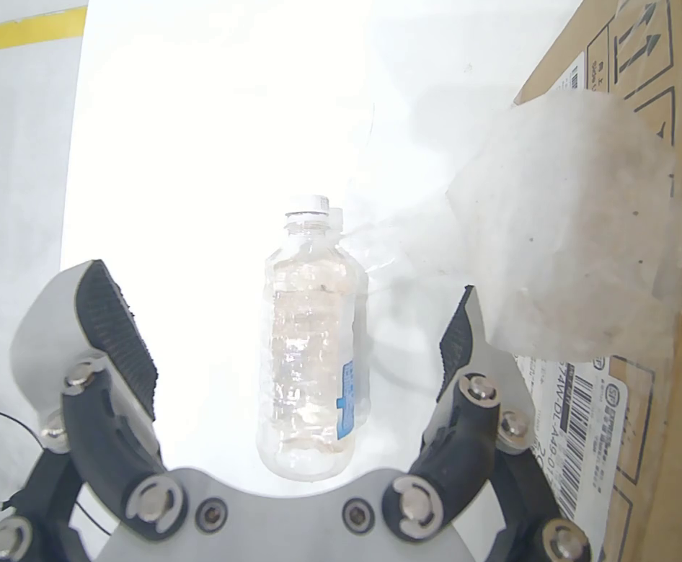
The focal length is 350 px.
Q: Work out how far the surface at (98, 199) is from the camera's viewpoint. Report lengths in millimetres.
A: 284
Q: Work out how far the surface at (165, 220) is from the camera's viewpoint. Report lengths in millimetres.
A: 276
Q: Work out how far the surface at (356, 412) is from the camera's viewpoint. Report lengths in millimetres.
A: 262
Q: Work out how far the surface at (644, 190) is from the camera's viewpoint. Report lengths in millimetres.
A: 88
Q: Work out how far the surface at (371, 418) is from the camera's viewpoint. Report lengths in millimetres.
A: 261
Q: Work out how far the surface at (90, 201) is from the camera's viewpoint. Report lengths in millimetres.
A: 285
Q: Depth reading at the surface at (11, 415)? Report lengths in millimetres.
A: 996
